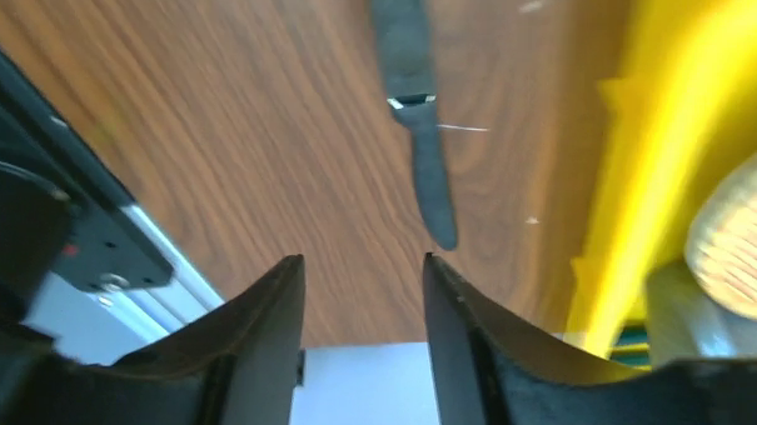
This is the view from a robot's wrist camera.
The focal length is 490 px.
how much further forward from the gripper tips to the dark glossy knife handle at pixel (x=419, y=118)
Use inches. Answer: roughly 3.2 inches
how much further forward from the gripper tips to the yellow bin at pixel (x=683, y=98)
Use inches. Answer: roughly 0.8 inches
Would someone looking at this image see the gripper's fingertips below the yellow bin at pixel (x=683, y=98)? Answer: yes
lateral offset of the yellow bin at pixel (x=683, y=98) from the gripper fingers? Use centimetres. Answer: right by 8.4 centimetres
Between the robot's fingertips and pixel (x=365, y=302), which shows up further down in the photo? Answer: pixel (x=365, y=302)
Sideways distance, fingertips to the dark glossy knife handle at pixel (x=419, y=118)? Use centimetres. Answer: right by 2.4 centimetres
